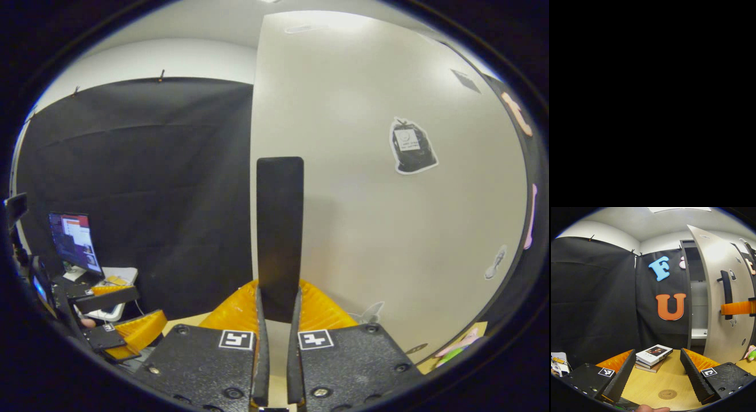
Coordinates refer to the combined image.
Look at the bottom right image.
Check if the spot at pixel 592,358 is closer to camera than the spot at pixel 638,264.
Yes
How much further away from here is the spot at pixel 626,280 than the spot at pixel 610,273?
0.170m
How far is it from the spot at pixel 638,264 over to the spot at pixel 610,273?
0.463m
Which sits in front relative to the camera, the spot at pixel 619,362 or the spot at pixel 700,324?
The spot at pixel 619,362
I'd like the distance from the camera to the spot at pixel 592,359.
0.498m
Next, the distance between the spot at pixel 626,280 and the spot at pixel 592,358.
0.869m
